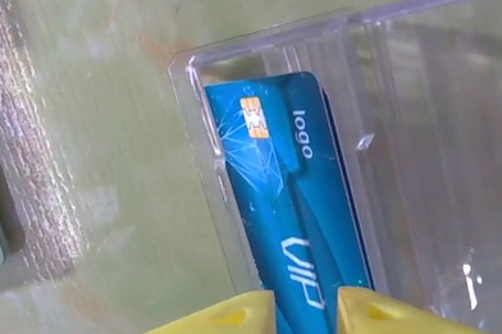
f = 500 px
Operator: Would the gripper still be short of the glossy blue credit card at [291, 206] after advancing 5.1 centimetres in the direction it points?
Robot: no
